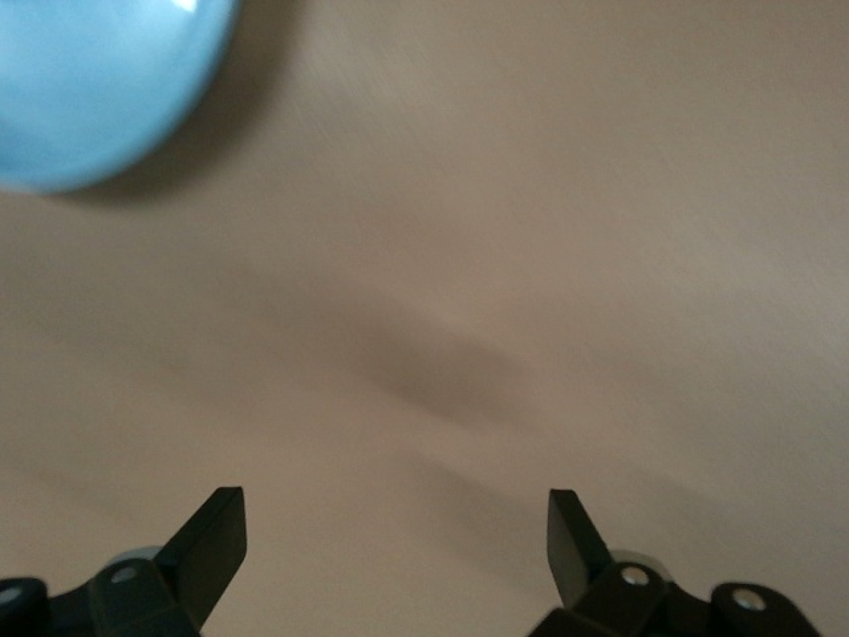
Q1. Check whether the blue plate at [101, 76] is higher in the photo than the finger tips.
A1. yes

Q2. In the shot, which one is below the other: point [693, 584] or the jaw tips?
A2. point [693, 584]

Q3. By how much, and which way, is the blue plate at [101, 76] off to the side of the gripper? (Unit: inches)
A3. 4.8 in left

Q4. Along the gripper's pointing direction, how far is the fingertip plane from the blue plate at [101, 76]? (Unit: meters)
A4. around 0.054 m

